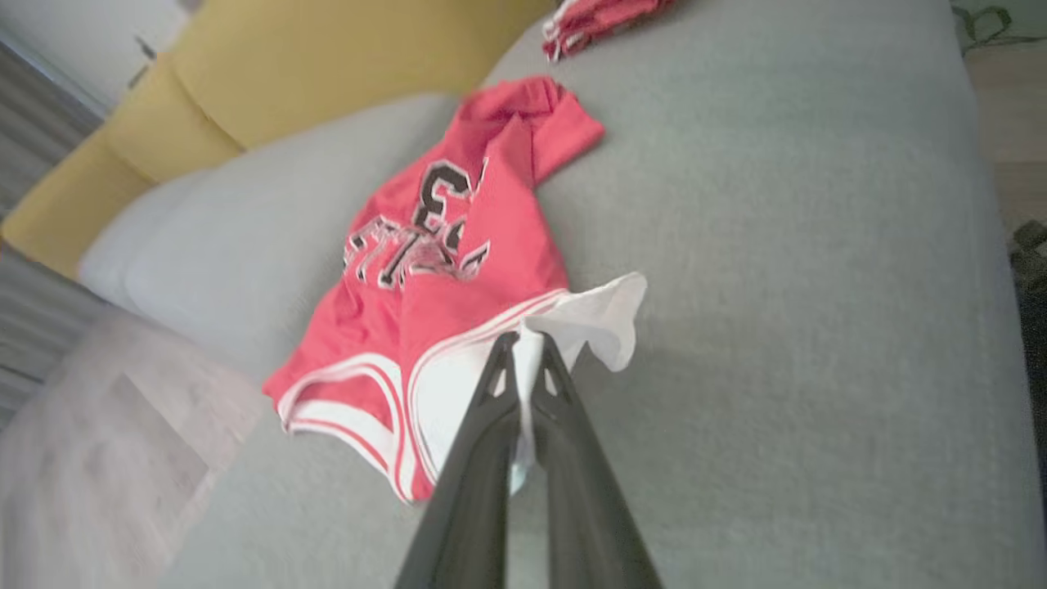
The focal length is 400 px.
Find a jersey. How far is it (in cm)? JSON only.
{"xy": [409, 321], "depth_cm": 22.7}
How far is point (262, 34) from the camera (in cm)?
85.7
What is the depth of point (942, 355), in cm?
16.9
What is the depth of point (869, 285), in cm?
19.4
